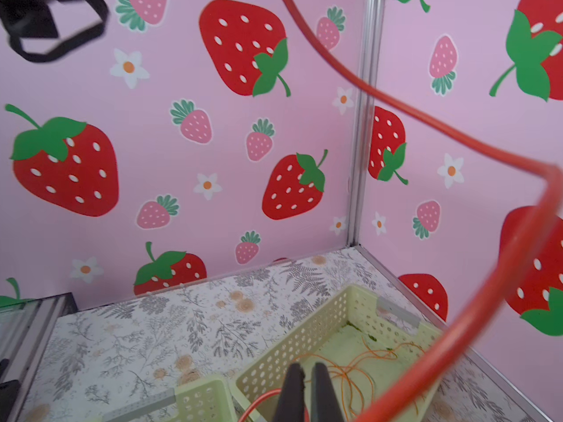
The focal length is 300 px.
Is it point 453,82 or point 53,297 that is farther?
point 53,297

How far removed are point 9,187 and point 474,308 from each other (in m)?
0.764

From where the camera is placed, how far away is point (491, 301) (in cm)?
6.6

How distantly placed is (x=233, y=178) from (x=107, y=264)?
33.2cm

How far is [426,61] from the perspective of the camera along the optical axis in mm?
575

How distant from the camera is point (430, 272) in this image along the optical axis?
0.634 metres

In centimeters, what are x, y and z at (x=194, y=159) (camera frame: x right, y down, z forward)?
(-18.8, -10.7, 68.2)

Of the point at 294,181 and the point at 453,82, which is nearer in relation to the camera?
the point at 453,82

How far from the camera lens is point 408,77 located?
0.624 m

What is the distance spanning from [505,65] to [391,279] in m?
0.482

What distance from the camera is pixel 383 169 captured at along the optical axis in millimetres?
742

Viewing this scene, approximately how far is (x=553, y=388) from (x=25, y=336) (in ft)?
2.985

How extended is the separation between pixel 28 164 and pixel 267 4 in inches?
21.16

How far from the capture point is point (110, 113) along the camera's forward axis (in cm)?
60.3

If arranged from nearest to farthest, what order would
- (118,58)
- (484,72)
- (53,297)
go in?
(484,72)
(118,58)
(53,297)

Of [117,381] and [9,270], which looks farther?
[9,270]

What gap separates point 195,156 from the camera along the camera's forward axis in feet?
2.235

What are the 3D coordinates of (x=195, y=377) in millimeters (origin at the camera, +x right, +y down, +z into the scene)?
(-140, 259, 508)

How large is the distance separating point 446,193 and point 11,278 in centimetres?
89.5

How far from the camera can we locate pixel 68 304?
2.267 feet

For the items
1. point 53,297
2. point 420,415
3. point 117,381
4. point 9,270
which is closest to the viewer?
point 420,415

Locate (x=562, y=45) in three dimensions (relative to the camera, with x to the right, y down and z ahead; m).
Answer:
(0.374, -0.206, 0.362)

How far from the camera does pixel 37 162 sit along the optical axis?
0.597 metres
